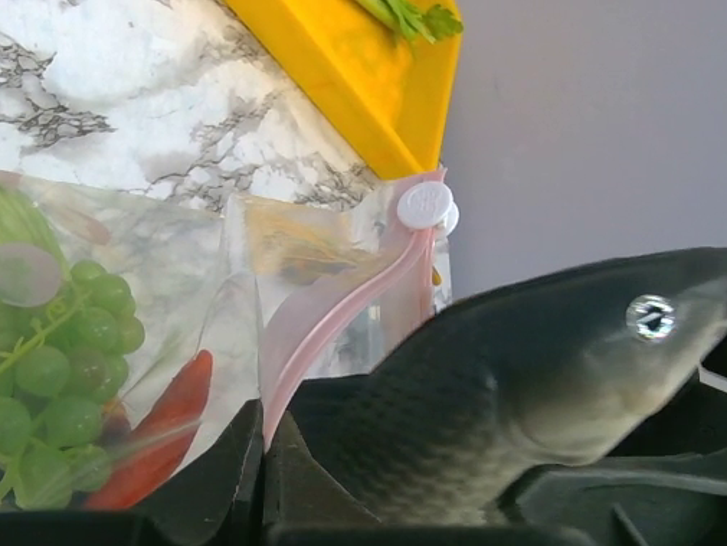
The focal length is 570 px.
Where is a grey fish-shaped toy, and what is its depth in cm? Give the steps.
Location: (536, 372)
Opposite edges: (491, 292), (591, 462)
Apparent size = √((591 − 491)² + (462 − 292)²) = 197 px
Actual size ≈ 4.6 cm
Depth = focal length × actual size ÷ apparent size = 570 × 4.6 ÷ 197 = 13.3 cm
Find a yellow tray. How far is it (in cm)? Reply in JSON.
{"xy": [382, 88], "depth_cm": 67.5}
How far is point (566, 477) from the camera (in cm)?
13.2
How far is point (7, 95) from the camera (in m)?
0.34
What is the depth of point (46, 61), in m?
0.36
